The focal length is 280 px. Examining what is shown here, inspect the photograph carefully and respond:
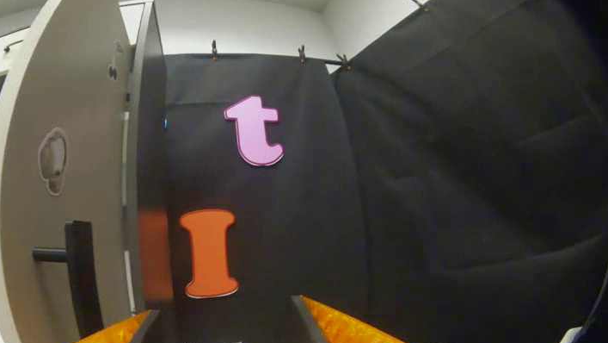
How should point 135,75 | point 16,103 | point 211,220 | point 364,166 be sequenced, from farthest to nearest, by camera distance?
point 364,166, point 211,220, point 135,75, point 16,103

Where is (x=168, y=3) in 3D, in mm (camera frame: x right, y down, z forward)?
(-837, -1425, 1470)

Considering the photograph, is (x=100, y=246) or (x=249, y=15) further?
(x=249, y=15)

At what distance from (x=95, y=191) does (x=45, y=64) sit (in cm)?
14.8

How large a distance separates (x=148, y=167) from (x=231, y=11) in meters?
1.802

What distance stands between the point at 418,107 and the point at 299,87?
0.475 meters

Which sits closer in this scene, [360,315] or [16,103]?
[16,103]

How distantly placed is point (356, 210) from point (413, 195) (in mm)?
220

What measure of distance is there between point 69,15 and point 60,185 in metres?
0.166

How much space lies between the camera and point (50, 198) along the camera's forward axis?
120 millimetres

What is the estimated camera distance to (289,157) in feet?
3.096

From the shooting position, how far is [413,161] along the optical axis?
895 millimetres

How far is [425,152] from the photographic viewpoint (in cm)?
86.4

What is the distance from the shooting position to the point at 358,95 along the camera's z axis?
1.110 metres

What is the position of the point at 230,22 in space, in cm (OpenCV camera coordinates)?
(-40.9, -115.5, 157.9)

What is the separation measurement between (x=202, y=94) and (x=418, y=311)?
112.7 centimetres

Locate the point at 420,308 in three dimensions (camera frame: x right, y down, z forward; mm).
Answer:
(430, 479, 759)

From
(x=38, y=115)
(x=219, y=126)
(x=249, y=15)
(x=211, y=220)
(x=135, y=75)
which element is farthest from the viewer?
(x=249, y=15)

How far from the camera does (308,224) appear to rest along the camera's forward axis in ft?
2.941

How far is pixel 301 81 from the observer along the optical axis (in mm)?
1094

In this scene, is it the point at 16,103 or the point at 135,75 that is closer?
the point at 16,103

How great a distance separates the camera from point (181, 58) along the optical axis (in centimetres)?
92.4

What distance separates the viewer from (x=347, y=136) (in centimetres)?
107.9
